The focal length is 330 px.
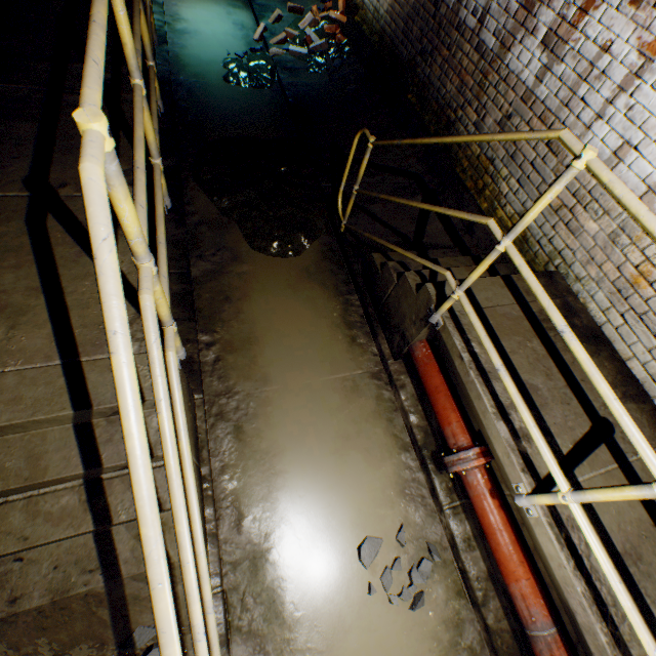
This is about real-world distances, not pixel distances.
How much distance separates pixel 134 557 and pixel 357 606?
1485 millimetres

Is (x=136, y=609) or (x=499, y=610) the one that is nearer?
(x=136, y=609)

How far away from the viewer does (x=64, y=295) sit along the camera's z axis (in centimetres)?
185

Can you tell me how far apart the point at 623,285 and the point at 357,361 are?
2.18 meters

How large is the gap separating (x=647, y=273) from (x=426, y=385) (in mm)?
1744

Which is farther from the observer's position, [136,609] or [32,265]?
[32,265]

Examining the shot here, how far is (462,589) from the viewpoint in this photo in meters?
2.42

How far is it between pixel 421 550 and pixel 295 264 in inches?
112

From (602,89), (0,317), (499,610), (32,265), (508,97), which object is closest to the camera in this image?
(0,317)

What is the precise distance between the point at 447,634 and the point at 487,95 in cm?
475

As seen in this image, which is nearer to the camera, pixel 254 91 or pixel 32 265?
pixel 32 265

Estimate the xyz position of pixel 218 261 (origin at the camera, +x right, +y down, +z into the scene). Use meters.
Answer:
(-1.13, -0.69, 3.41)

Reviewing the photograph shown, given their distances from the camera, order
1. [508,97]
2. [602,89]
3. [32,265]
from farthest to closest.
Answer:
[508,97] → [602,89] → [32,265]

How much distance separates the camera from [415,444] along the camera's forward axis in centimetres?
282

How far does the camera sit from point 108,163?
34.1 inches

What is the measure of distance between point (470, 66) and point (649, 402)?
3663 mm

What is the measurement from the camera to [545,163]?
2930 millimetres

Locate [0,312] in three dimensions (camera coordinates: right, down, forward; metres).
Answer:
(-1.72, -0.08, 1.73)

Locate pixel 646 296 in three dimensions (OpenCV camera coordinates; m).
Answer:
(2.30, -0.23, 2.37)

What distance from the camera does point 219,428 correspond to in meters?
2.61

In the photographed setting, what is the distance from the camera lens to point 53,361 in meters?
1.66

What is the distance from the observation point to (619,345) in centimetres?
257

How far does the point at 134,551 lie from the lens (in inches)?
68.9
